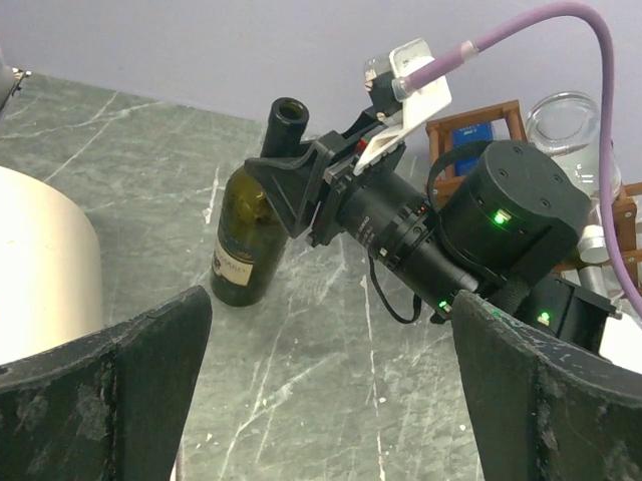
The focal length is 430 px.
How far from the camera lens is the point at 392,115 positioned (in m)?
0.25

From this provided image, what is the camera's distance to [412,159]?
2.610 feet

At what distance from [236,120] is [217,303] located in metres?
0.33

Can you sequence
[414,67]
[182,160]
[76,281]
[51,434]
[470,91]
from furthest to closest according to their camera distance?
[470,91]
[182,160]
[76,281]
[414,67]
[51,434]

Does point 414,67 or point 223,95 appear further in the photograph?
point 223,95

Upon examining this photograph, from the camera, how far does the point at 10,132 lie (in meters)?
0.59

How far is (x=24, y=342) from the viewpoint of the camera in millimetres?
255

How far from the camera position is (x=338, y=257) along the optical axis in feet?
2.07

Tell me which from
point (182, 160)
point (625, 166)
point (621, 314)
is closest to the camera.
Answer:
point (621, 314)

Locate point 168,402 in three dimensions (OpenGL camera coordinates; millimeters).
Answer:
(-39, -42, -114)

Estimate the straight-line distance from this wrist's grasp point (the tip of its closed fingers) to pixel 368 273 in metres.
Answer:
0.49

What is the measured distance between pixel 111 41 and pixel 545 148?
621 mm

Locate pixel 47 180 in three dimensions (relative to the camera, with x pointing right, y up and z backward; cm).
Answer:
(-34.6, 7.6, -56.9)

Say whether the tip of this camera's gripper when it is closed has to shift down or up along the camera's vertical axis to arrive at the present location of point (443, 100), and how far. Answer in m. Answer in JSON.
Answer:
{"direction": "up", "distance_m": 0.103}

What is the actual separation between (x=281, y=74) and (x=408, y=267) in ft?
1.61

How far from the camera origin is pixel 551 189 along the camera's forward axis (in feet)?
0.76

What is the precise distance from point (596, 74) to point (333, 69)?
0.43 meters

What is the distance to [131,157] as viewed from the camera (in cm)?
62.4

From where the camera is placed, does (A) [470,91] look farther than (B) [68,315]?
Yes

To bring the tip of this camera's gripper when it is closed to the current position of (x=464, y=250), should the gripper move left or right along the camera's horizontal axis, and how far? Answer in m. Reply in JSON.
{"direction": "right", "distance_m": 0.084}

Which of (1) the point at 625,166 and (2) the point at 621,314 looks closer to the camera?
(2) the point at 621,314

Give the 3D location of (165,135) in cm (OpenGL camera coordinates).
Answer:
(-23.3, 15.7, -66.4)

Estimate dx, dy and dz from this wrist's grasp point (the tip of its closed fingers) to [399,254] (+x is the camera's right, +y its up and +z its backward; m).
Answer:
(0.050, 0.009, -0.141)

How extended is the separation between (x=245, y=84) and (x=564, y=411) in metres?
0.70

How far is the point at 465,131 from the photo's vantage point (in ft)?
2.00

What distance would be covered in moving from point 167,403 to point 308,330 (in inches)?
17.66

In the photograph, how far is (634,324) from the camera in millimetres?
268
